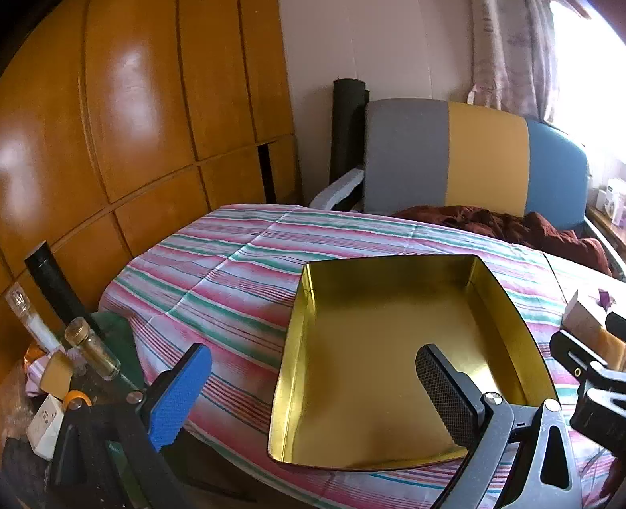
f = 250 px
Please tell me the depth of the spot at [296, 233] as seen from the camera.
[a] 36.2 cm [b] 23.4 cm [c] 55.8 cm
[c] 55.8 cm

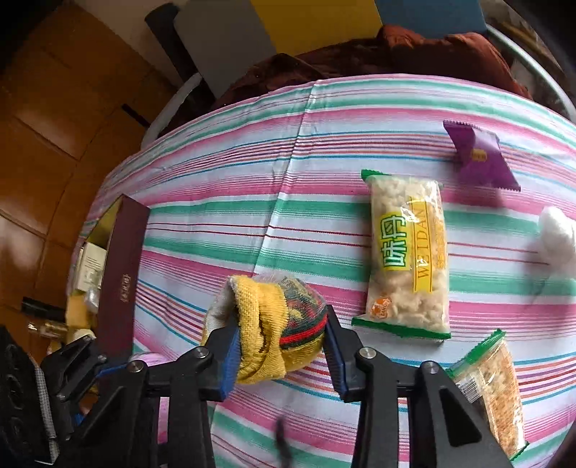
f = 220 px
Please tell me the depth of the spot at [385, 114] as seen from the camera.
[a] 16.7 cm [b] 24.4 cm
[a] 16.7 cm

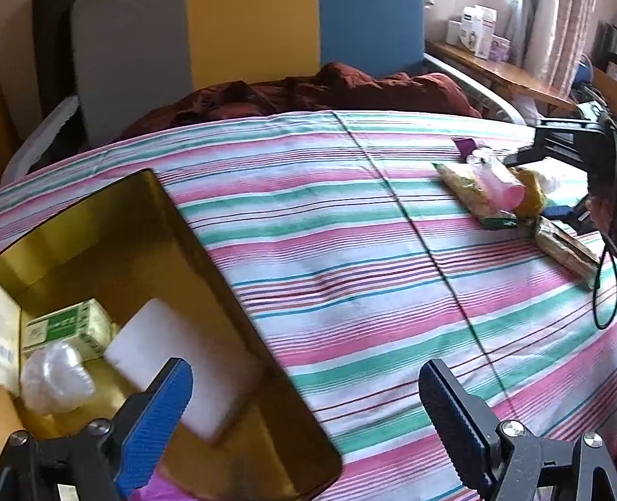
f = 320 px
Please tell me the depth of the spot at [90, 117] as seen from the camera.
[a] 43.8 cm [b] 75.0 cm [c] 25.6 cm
[b] 75.0 cm

